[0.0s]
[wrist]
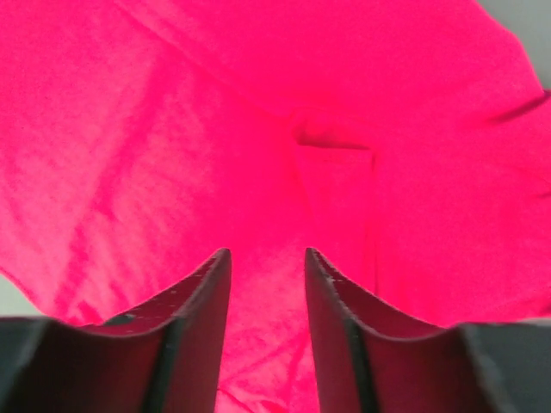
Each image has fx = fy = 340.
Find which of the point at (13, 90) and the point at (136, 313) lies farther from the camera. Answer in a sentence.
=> The point at (13, 90) is farther.
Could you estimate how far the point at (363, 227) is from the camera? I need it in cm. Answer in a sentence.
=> The depth is 21.1cm.
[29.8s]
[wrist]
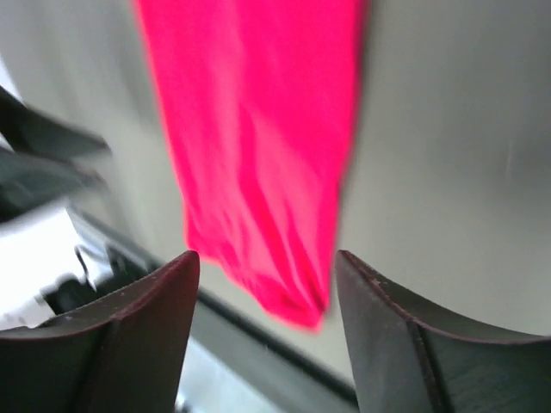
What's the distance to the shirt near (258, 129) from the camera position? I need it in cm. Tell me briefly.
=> Around 23.5cm.
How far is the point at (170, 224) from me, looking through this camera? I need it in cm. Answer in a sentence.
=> The point at (170, 224) sits about 42.7cm away.
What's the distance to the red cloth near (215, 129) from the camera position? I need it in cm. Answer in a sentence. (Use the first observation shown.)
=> The camera is 20.1cm from the red cloth near (215, 129).
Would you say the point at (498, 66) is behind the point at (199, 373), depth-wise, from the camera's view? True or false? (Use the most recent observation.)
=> false
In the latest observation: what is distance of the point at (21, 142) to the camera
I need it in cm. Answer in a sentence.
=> The depth is 30.0cm.
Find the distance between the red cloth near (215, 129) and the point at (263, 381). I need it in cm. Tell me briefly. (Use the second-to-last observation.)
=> Just about 19.3cm.
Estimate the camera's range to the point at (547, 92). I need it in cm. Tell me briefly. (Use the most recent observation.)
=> 12.8cm from the camera.
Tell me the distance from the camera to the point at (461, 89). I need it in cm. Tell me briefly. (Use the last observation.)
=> Looks like 14.6cm.
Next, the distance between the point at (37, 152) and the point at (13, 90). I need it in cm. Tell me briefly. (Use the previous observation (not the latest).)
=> Around 3.8cm, point to point.
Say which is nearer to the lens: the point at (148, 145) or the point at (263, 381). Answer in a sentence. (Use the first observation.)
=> That's the point at (148, 145).
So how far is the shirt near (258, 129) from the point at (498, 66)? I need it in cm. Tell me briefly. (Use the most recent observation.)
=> Approximately 14.3cm.
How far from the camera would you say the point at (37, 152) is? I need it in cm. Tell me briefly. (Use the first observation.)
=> Estimated at 21.4cm.
